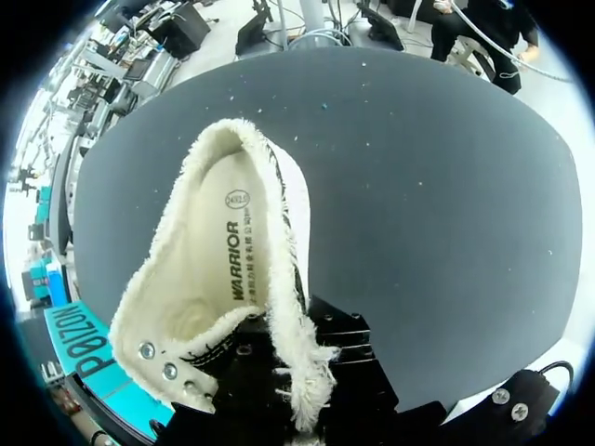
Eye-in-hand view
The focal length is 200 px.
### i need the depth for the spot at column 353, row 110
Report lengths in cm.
12.8 centimetres

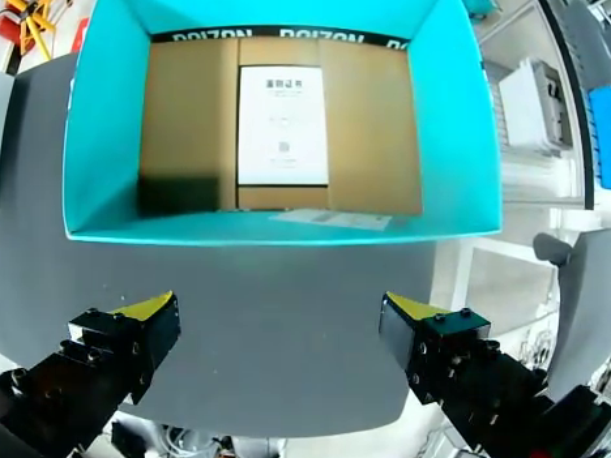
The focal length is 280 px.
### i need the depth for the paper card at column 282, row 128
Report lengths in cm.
33.6 centimetres

